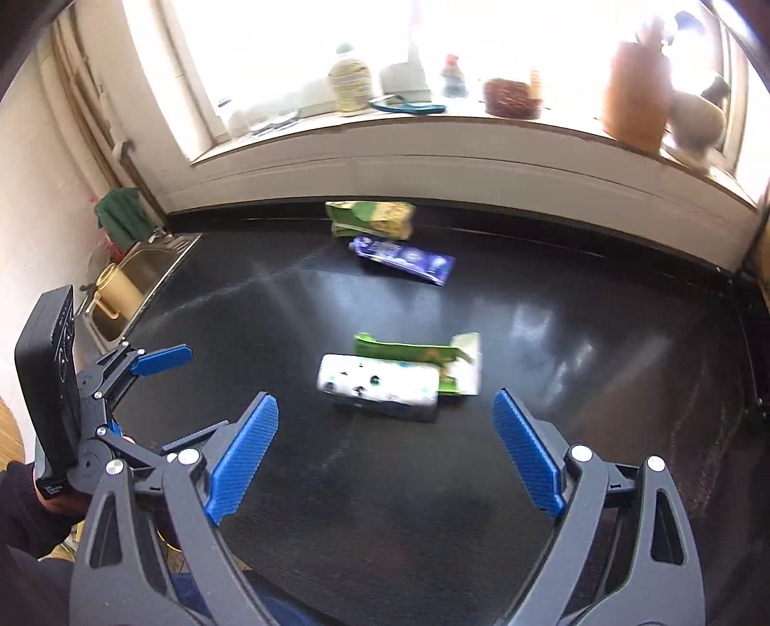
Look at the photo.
If the two objects were slid sideways until they lined up along the camera's line of sight, which would be blocked from view, the green-yellow packet at (371,219) or the wrapper?
The green-yellow packet
Comparing closeness to the camera, which of these claims is accurate: the wrapper is nearer or the green-yellow packet at (371,219) is nearer?
The wrapper is nearer
If the left half of the photo were blacked out, could you still see the part of the steel sink at (140,275)?
No
